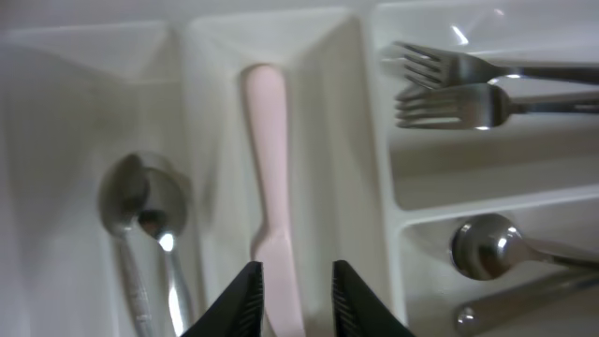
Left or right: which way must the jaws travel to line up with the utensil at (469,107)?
Easy: right.
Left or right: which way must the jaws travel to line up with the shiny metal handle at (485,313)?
Easy: right.
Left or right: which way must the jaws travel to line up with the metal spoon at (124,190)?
Easy: left.
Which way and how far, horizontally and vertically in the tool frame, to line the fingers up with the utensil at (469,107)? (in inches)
To line the gripper up with the utensil at (469,107) in its own frame, it should move 3.9 inches to the right and 1.1 inches up.
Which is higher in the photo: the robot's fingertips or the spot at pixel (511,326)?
In the photo, the robot's fingertips appear higher than the spot at pixel (511,326).
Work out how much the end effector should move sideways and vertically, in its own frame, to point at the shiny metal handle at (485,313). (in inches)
Shift 4.6 inches to the right and 3.6 inches down.
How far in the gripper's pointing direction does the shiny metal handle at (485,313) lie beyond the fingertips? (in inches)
About 2.3 inches, forward only.
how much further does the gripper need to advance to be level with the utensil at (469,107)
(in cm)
The utensil at (469,107) is 10.4 centimetres ahead.
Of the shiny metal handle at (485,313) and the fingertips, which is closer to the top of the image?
The fingertips are nearer the top of the image than the shiny metal handle at (485,313).
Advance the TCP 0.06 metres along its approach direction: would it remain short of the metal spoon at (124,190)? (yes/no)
yes
